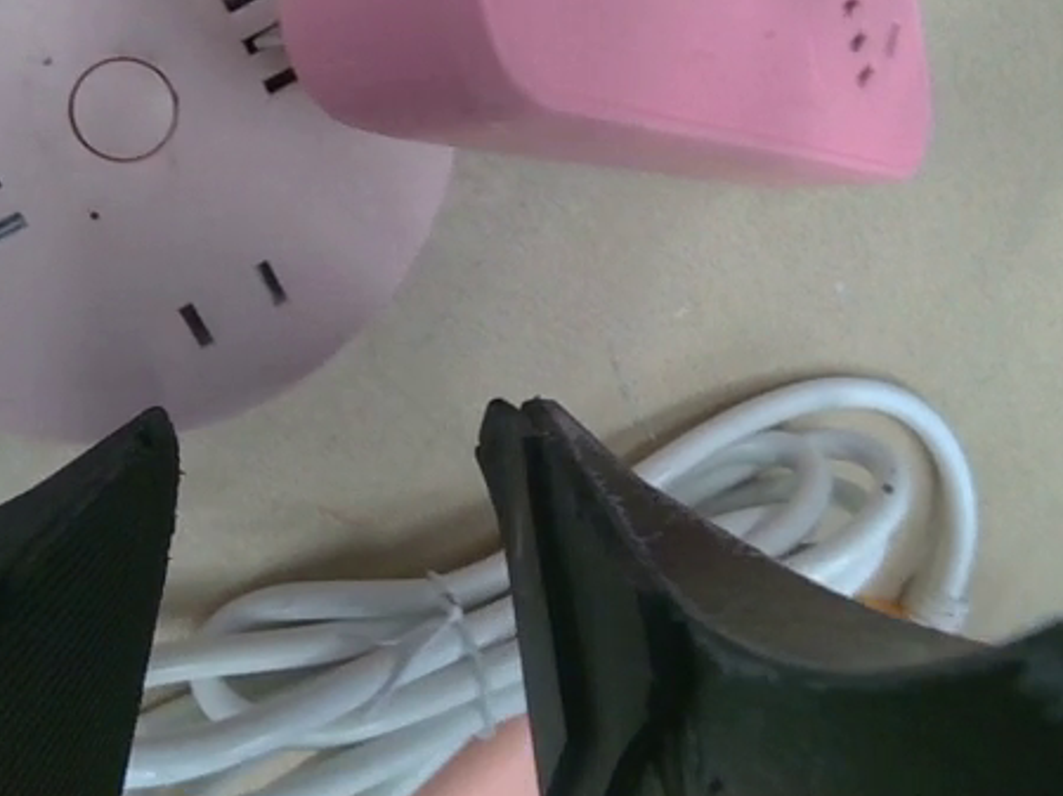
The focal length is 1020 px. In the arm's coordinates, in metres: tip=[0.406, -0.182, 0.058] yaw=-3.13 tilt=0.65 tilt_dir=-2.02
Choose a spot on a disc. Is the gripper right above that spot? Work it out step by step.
Disc: pixel (62, 216)
Going straight down, the gripper lands at: (330, 382)
Error right in the image ≈ -0.038 m
Error up in the image ≈ 0.029 m
Image right, in the arm's axes = (cos(yaw), sin(yaw)) = (cos(-3.13), sin(-3.13)) = (-1.000, -0.012)
Image up, in the arm's axes = (-sin(yaw), cos(yaw)) = (0.012, -1.000)
Move = error right × image right + error up × image up = -0.038 × (-1.000, -0.012) + 0.029 × (0.012, -1.000) = (0.038, -0.029) m
New position = tip + move = (0.406, -0.182) + (0.038, -0.029) = (0.444, -0.211) m
Distance to move = √(0.038² + (-0.029)²) = 0.048 m
Lined up (within 0.02 m)? 0.048 ≥ 0.02, so no
